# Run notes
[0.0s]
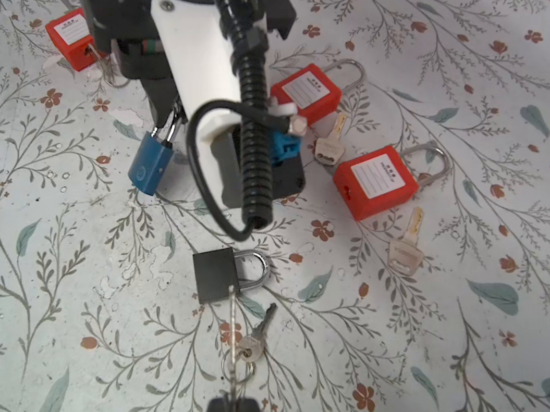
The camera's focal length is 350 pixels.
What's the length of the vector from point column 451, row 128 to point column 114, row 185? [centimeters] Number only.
28.0
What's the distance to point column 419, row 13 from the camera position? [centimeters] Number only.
37.8
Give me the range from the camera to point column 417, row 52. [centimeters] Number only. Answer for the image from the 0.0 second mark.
35.3
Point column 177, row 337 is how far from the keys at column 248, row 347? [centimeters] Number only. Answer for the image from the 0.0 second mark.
4.6
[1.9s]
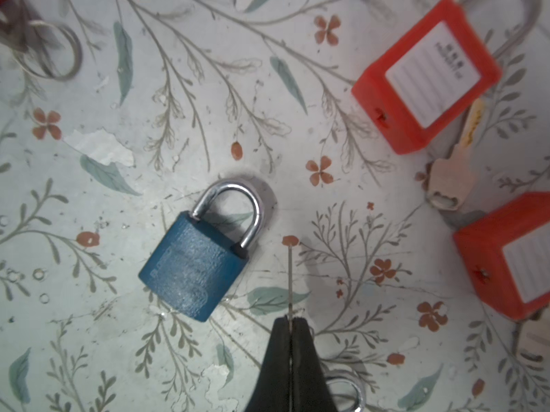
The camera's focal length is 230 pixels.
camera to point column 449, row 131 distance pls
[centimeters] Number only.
10.8
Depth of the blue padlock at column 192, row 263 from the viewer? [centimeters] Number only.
10.6
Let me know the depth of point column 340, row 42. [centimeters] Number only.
10.6
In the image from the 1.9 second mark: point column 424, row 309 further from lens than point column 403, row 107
Yes
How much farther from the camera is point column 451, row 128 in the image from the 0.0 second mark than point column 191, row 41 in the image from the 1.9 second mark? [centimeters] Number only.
20.6
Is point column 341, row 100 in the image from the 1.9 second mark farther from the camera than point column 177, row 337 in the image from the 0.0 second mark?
No
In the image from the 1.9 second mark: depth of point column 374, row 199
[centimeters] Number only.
11.3
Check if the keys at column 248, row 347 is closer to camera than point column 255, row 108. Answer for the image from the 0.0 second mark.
No
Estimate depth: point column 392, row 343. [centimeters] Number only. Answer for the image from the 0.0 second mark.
23.4
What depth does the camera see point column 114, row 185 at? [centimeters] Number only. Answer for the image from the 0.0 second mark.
26.1
